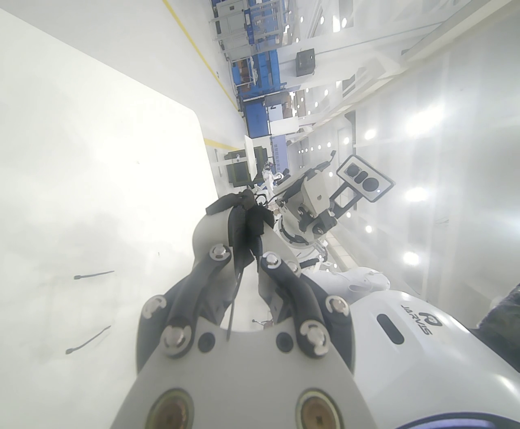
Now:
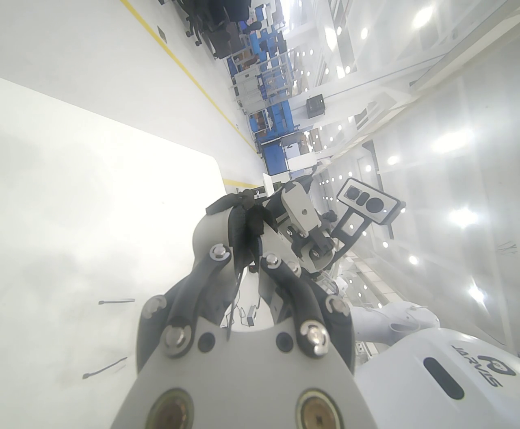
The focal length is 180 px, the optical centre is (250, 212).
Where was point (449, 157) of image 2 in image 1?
[418, 137]
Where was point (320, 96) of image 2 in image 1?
[311, 50]
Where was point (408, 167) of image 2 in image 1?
[381, 143]
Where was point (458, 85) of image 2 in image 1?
[444, 62]
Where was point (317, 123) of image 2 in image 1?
[305, 84]
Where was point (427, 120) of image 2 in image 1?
[408, 96]
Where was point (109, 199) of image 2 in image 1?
[69, 155]
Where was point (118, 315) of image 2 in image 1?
[95, 288]
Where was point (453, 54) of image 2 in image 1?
[448, 24]
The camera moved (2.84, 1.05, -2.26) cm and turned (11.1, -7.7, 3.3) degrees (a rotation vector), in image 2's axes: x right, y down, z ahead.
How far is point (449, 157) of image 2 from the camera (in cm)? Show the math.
In image 1: (418, 137)
Lens distortion: small
Corrected for the turn = (418, 137) rotated by (-11.1, 7.7, -3.3) degrees = (451, 157)
Shift in x = 451 - 449 = 2 px, too small to triangulate
Depth by eye ≈ 377.4 cm
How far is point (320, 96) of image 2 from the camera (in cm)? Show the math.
In image 1: (311, 50)
Lens distortion: small
Corrected for the turn = (311, 50) rotated by (-11.1, 7.7, -3.3) degrees = (321, 95)
Shift in x = 321 - 320 = 1 px, too small to triangulate
Depth by eye ≈ 483.1 cm
